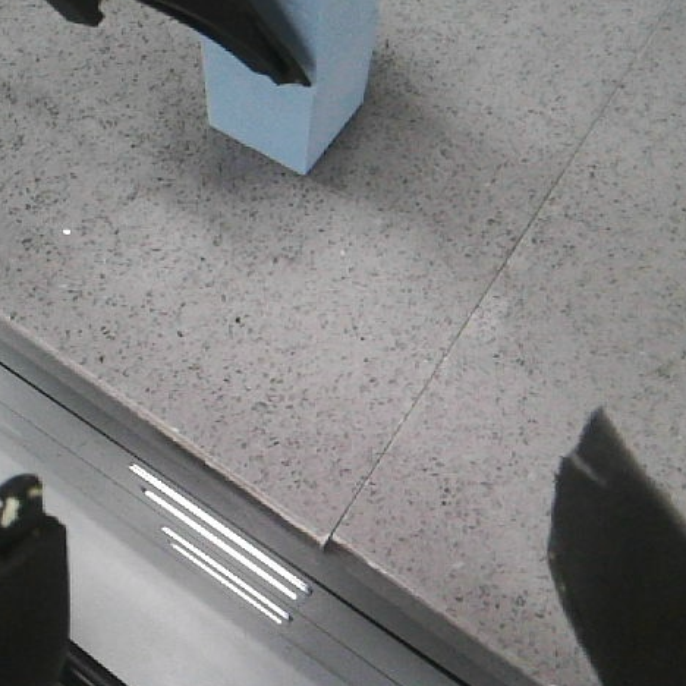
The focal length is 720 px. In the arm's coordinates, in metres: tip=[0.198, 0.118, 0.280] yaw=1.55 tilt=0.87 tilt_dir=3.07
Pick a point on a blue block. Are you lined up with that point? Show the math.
Blue block: pixel (327, 25)
Spot straight below the gripper: (281, 638)
Gap right in the image: about 0.018 m
Gap up in the image: about 0.209 m
Image right, in the arm's axes = (cos(yaw), sin(yaw)) = (cos(1.55), sin(1.55)) = (0.021, 1.000)
Image up, in the arm's axes = (-sin(yaw), cos(yaw)) = (-1.000, 0.021)
Move = gap right * image right + gap up * image up = 0.018 * (0.021, 1.000) + 0.209 * (-1.000, 0.021) = (-0.209, 0.022) m
Goal = tip + move = (0.198, 0.118) + (-0.209, 0.022) = (-0.011, 0.140) m
Length of the move = sqrt((-0.209)^2 + 0.022^2) = 0.210 m
Lined up (within 0.02 m)? 0.210 >= 0.02, so no
